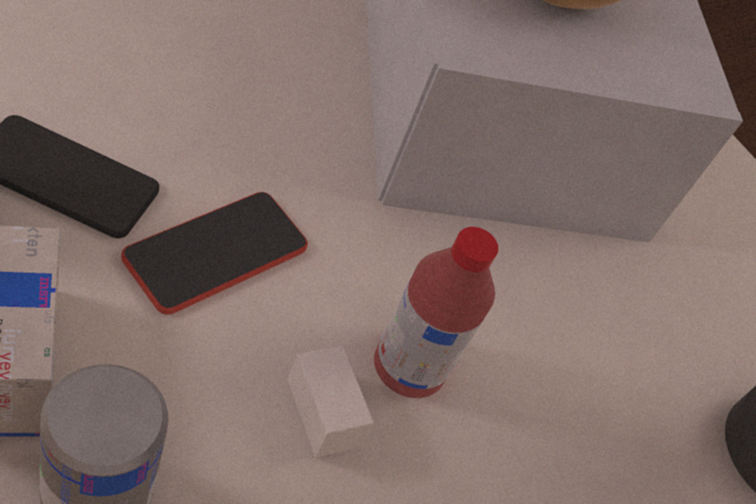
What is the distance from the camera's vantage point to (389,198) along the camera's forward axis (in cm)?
90.2

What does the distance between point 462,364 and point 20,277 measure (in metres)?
0.352

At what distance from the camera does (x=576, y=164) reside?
0.878m

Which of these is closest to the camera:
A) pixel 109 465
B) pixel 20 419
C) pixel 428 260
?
pixel 109 465

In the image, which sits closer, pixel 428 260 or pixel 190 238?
pixel 428 260

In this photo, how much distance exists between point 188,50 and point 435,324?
1.355 feet

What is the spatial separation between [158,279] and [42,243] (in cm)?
11.4

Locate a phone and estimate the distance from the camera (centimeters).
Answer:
(213, 252), 81.9 centimeters

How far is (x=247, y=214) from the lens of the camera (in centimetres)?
85.2

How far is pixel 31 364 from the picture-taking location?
0.641 metres

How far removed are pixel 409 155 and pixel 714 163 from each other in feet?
1.290

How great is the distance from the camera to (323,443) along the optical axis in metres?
0.724

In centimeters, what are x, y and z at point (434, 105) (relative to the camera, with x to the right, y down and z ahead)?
(4.5, -11.8, 81.3)

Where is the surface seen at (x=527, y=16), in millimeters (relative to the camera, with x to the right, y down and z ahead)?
(126, -199, 854)

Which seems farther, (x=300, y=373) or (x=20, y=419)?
(x=300, y=373)

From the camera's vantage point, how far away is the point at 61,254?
789 mm

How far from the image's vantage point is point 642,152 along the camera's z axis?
0.869 m

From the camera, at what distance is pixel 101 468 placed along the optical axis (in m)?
0.580
